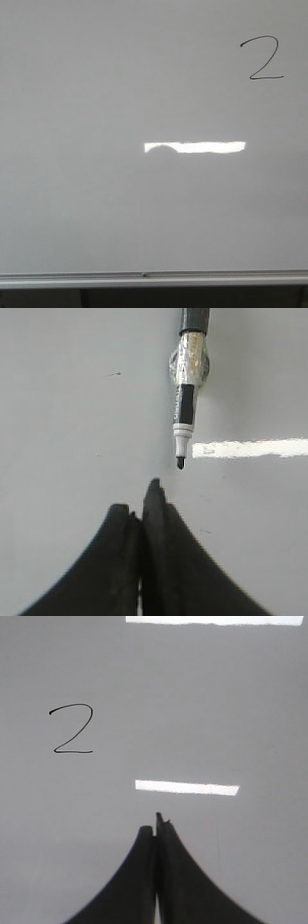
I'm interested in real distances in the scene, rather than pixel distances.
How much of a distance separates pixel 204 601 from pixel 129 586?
1.8 cm

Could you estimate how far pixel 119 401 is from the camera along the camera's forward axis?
0.37 metres

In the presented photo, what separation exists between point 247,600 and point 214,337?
311mm

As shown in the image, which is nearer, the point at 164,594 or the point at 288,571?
the point at 164,594

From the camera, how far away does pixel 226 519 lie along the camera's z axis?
0.36 metres

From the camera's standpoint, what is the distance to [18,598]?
1.174 feet

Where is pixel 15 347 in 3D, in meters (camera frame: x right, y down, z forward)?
(-0.105, -0.087, 0.370)

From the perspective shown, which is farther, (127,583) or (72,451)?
(72,451)

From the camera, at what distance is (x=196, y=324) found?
1.131ft

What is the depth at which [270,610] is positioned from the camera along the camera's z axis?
35.3cm

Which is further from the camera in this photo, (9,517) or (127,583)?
(9,517)

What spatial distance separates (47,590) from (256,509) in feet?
0.52

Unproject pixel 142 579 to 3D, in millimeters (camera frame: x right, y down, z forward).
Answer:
(-3, 27, 116)

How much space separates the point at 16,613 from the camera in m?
0.35

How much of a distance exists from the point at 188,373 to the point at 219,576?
0.866 ft

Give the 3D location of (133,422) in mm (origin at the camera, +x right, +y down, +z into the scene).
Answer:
(-15, -29, 365)

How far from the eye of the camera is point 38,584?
14.10 inches

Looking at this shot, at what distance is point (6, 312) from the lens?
0.37 metres

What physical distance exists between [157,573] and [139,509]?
26.2 centimetres

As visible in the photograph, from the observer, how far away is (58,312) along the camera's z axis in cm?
37.2

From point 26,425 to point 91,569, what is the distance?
0.29 m
